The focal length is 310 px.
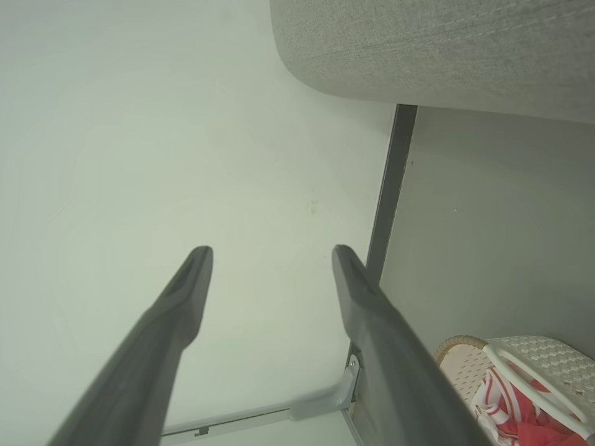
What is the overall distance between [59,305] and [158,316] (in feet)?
2.237

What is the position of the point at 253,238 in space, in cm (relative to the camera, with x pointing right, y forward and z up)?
(-9.6, 65.9, -3.5)

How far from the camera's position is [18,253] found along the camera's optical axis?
510 mm

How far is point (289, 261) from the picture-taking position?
2.331 feet

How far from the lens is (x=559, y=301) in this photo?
1.342ft

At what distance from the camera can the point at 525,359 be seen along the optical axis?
1.128ft

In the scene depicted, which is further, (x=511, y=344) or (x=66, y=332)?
(x=66, y=332)

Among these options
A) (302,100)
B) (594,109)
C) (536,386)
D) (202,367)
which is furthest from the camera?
(202,367)

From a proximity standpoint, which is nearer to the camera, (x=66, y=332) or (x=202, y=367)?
(x=66, y=332)

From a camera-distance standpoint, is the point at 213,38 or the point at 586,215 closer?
the point at 586,215

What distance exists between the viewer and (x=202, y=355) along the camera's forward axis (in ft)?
2.436

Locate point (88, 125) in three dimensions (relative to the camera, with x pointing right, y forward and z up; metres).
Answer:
(-0.341, 0.483, 0.161)

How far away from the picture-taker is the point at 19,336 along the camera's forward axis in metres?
0.562

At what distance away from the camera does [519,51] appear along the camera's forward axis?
0.145 metres

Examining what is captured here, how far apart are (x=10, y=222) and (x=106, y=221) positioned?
0.501ft

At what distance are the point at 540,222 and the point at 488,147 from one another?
5.87 inches

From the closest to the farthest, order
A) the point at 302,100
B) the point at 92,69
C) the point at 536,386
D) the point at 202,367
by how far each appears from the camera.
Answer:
1. the point at 536,386
2. the point at 92,69
3. the point at 302,100
4. the point at 202,367

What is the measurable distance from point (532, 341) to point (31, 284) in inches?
33.17

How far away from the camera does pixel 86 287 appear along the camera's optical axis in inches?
22.80

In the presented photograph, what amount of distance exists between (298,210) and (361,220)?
0.535 ft

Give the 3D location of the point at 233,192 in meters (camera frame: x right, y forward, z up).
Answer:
(-0.128, 0.606, 0.060)

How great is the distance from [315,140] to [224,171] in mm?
192

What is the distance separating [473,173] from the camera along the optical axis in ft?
1.765
